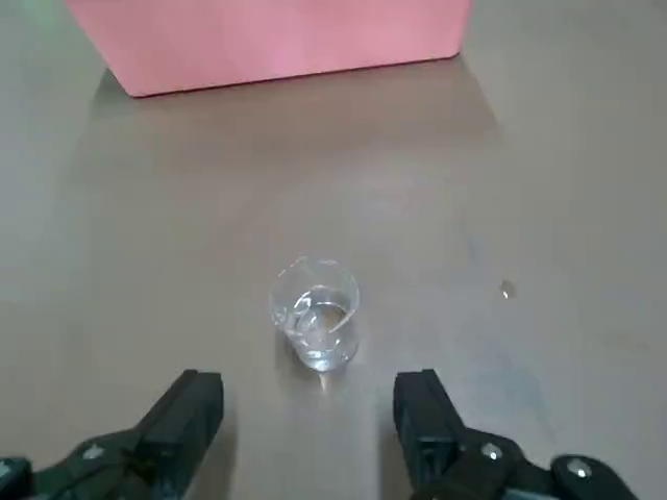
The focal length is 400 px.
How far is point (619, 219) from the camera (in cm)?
23.7
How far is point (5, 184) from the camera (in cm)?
30.7
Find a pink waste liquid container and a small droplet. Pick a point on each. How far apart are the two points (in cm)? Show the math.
Pink waste liquid container: pixel (161, 46), depth ≈ 31.8 cm
Small droplet: pixel (508, 289), depth ≈ 21.8 cm
Difference in the image plane ≈ 29.7 cm
Depth difference = 31.8 - 21.8 = 10.0 cm
Total distance = sqrt(difference in the image plane^2 + depth difference^2) = sqrt(29.7^2 + 10.0^2) = 31.3 cm
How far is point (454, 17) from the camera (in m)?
0.318
